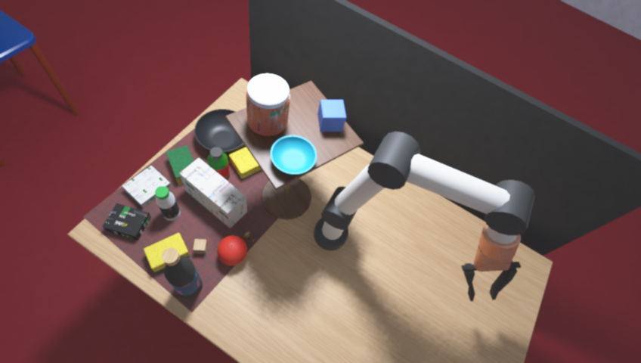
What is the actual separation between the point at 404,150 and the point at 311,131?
237 mm

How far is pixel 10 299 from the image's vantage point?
4.657 ft

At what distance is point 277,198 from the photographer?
105.0 centimetres

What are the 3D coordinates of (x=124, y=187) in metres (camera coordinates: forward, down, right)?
(0.984, 0.015, -0.511)

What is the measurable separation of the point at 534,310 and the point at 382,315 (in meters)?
0.419

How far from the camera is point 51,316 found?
55.55 inches

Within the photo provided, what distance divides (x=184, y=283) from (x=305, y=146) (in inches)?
14.90

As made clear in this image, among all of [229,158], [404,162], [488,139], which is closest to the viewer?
[404,162]

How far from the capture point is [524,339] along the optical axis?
0.958 metres

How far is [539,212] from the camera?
1.061 meters

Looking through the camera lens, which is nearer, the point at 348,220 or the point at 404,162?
the point at 404,162

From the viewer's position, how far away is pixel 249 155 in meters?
1.070

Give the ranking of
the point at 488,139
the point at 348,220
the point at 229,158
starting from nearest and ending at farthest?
the point at 348,220
the point at 488,139
the point at 229,158

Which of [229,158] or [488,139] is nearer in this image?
[488,139]

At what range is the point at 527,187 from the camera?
2.210 ft

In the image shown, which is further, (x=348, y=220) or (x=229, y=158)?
(x=229, y=158)

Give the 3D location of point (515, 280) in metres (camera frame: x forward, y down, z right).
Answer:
(1.035, 0.272, 0.535)

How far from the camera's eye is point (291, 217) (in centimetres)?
102.7

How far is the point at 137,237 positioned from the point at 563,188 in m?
1.076

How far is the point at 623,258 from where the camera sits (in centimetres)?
188.1

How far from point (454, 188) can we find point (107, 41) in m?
2.197

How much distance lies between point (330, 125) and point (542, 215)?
696 mm

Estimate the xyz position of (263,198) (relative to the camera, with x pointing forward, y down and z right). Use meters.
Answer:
(1.043, 0.047, -0.158)
